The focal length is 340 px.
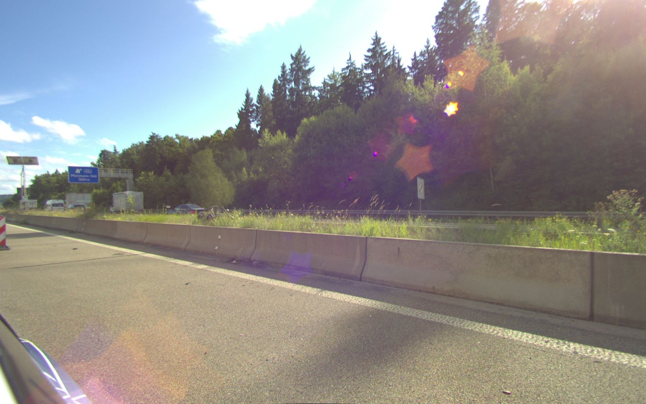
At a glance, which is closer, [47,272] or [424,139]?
[47,272]

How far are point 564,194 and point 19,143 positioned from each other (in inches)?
1208

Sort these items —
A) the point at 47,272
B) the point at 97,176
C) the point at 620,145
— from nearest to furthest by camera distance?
the point at 47,272 < the point at 620,145 < the point at 97,176

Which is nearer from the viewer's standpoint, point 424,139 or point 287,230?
point 287,230

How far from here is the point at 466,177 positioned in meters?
26.6

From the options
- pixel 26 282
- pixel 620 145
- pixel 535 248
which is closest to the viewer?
pixel 535 248

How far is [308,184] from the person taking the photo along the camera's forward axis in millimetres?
34898

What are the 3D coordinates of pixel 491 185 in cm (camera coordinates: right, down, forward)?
(1261, -110, 2439)

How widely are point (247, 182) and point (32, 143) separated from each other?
97.5 ft

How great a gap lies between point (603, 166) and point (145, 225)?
84.2ft

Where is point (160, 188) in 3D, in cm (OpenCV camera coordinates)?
(-3037, -236, 6462)

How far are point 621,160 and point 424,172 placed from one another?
12701 millimetres

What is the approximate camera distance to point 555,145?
70.4ft

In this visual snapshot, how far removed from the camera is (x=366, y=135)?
30.0 m

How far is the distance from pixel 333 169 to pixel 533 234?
33544 mm

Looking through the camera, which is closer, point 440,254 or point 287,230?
point 440,254

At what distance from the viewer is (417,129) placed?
27711mm

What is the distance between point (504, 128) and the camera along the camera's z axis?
23.1m

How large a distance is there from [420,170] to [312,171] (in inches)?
429

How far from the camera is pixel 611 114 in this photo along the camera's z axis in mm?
22511

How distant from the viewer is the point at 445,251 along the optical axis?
5604 mm

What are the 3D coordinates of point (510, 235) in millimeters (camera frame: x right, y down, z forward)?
(3241, 567, 5647)

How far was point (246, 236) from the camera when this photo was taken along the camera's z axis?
9208 mm
